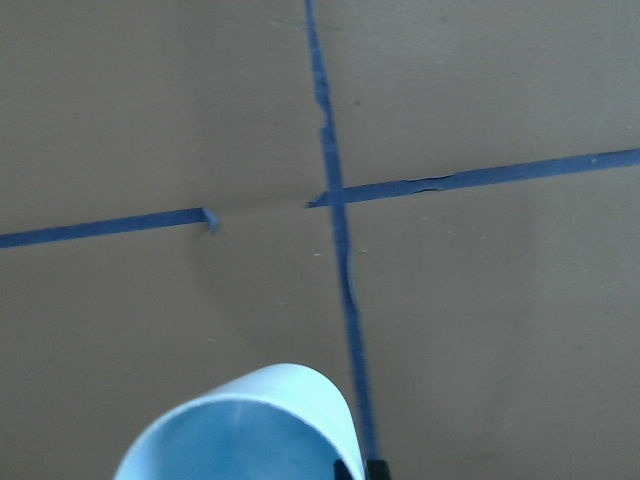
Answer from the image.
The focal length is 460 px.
The range from the camera to point x=620, y=379 is 27.3 cm.
The range from the camera to point x=166, y=424 is 18.6 cm.
The range from the camera to point x=40, y=124 is 32.2 cm.
The range from the camera to point x=171, y=383 is 30.9 cm.
The range from the camera to point x=568, y=404 is 27.7 cm.
